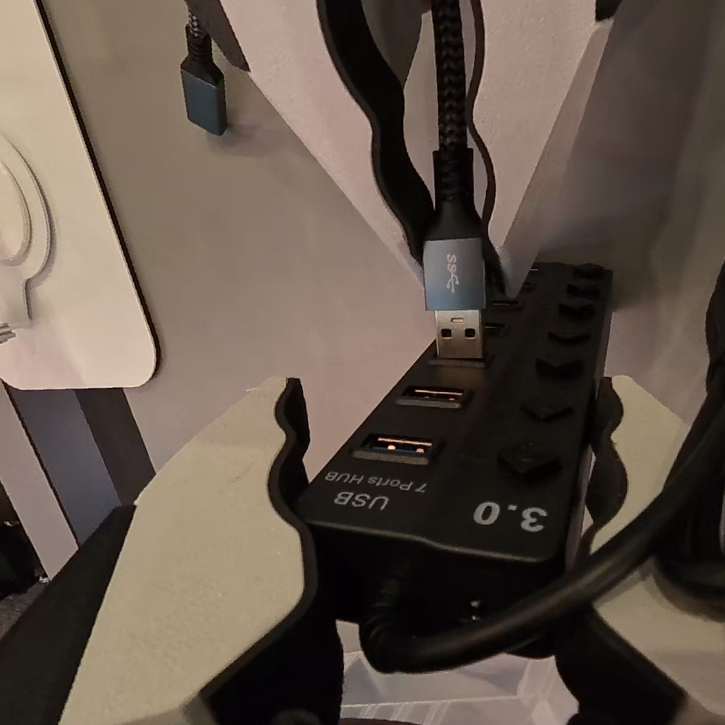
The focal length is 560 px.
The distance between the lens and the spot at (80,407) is 41.5 cm.
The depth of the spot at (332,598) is 9.3 cm.
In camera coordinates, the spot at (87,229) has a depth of 34.9 cm.
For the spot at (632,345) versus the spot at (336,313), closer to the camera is the spot at (632,345).
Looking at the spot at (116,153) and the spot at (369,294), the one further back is the spot at (116,153).
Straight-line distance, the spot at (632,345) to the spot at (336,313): 14.1 cm.
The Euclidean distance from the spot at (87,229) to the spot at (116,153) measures 4.8 cm.
